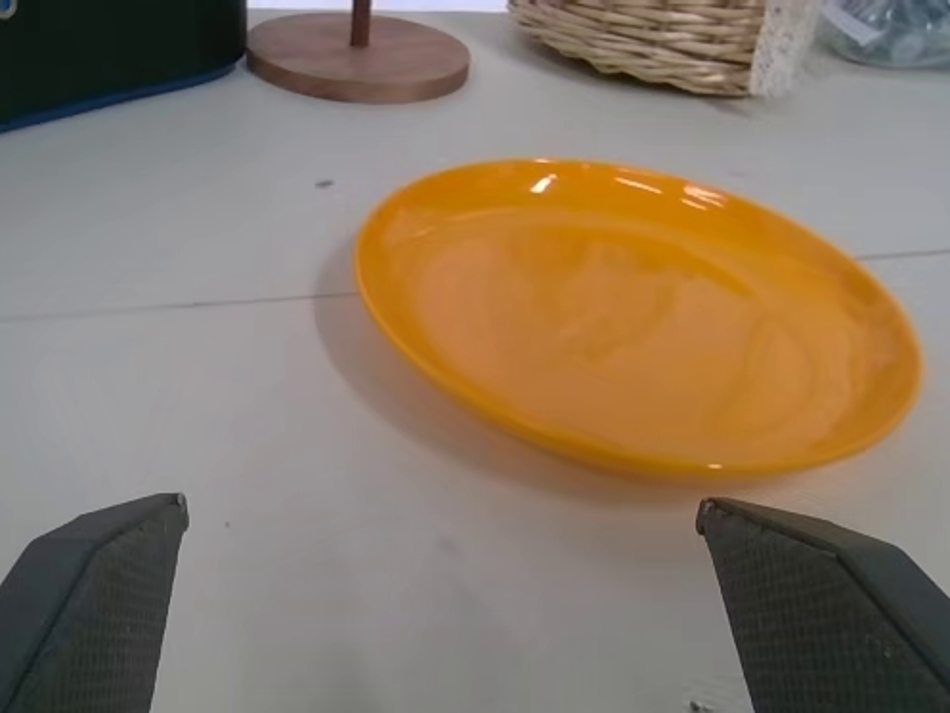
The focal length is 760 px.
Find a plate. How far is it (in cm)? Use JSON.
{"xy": [637, 320], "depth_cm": 27.0}
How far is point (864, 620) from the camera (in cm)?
7.0
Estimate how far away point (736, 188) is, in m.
0.38
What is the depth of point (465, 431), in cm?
22.7
